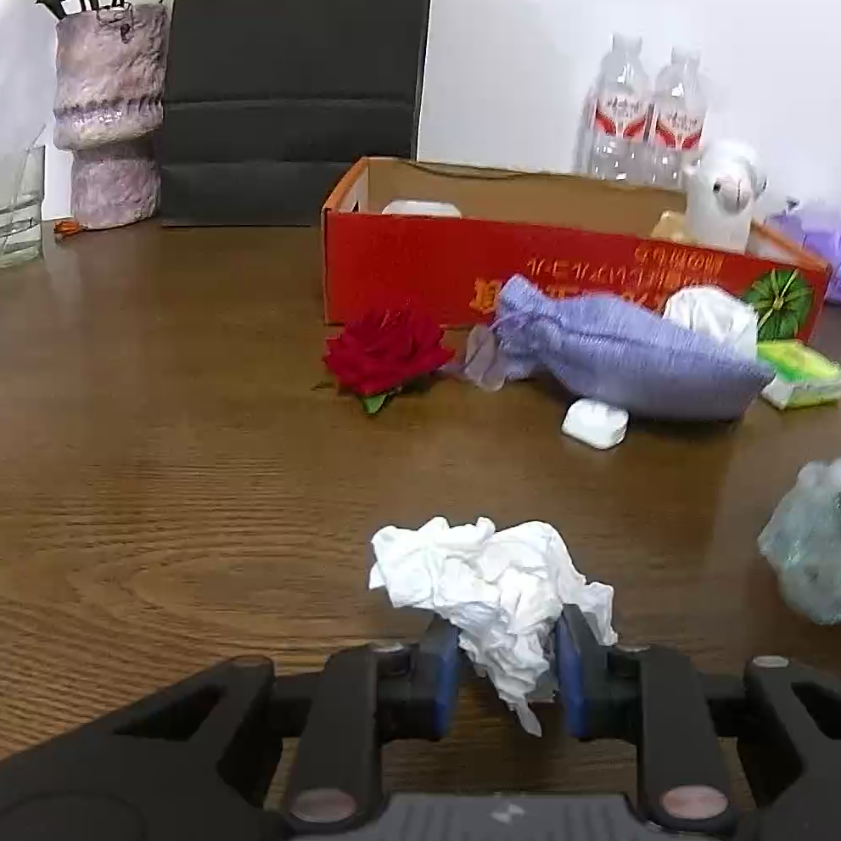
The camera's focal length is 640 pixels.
the red cardboard box at column 573, row 233 vs the red rose at column 379, row 352 nearer - the red rose
the black paper bag at column 299, row 26 vs the white tissue at column 705, row 310 nearer - the white tissue
camera depth of the purple cloth at column 601, row 344 - 28 cm
object width the red rose at column 379, row 352 - 5 cm
